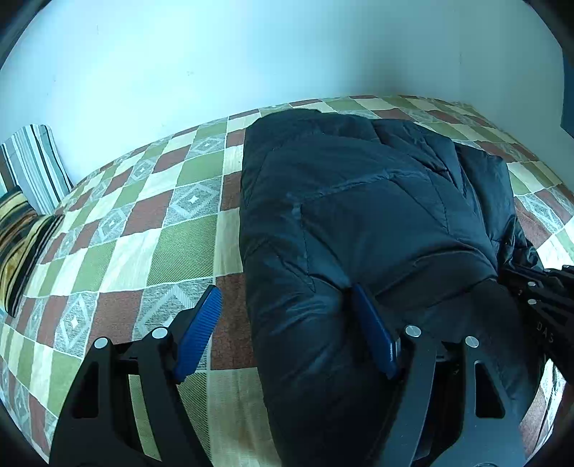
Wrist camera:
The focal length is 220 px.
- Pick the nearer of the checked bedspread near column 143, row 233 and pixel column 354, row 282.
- Pixel column 354, row 282, by the look of it.
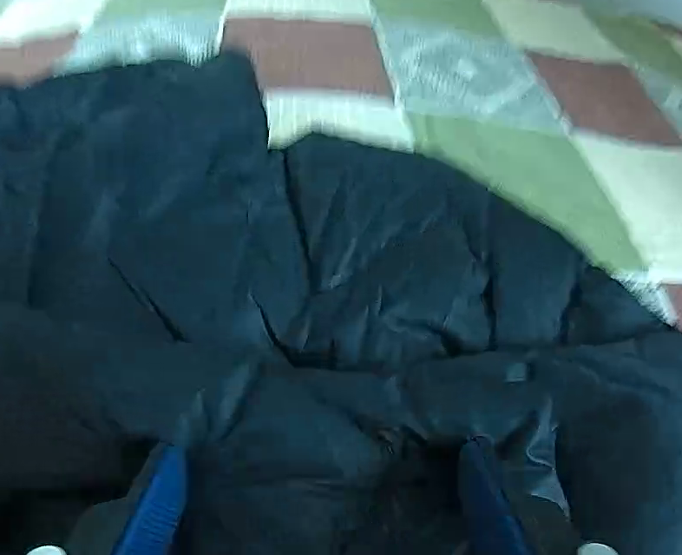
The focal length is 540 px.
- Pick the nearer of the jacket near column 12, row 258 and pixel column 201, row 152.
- The jacket near column 12, row 258, by the look of it.
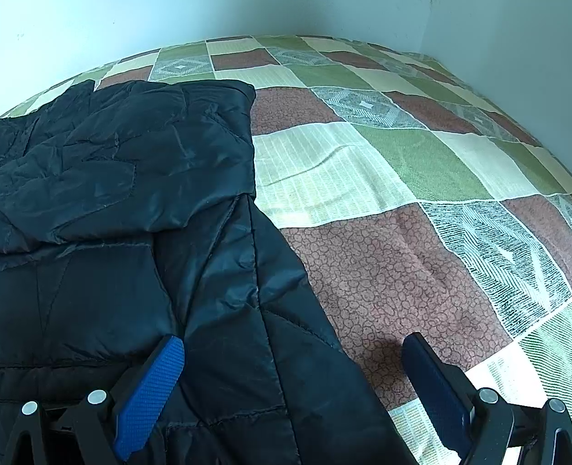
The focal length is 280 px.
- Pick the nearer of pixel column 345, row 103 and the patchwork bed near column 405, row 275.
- The patchwork bed near column 405, row 275, by the look of it.
